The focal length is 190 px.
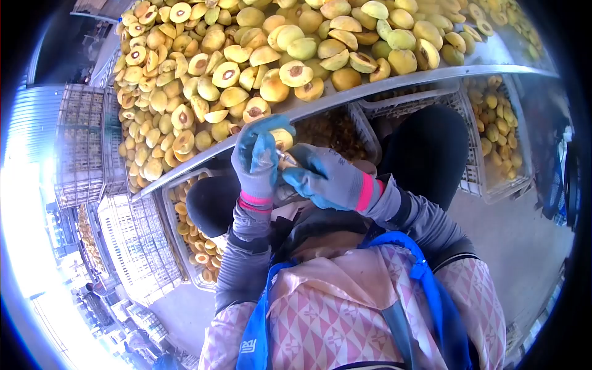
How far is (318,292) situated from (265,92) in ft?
1.172

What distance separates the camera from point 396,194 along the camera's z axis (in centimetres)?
22.9

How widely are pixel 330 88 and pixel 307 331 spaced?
0.411 meters

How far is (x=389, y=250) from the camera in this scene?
9.21 inches

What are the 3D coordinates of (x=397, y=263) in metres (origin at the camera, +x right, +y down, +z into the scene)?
(0.140, 0.104, 0.202)

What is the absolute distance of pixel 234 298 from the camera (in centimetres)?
27.5

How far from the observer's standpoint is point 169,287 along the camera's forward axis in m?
0.651

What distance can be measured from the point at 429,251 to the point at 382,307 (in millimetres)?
135

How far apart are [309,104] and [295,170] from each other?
0.159m

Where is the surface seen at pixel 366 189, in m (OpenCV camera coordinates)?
(0.094, 0.007, 0.221)

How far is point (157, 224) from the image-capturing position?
29.98 inches

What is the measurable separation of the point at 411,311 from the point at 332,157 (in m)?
0.199

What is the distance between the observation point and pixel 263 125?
0.232m

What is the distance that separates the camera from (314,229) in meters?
0.373

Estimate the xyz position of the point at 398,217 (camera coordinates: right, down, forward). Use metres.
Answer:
(0.151, 0.048, 0.231)

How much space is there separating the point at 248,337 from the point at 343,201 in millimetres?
213

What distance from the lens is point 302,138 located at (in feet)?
2.326

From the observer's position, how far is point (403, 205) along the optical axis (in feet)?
0.757
